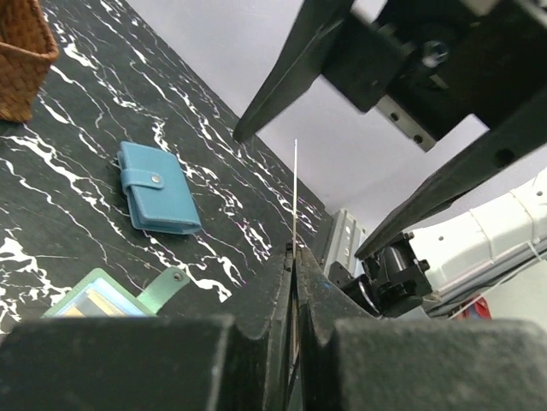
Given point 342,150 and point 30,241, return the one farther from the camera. Point 342,150.
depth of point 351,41 ~20.2 cm.
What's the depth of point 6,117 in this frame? ~34.6 cm.
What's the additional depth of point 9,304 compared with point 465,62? ~9.5 cm.
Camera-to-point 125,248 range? ~35.5 cm.
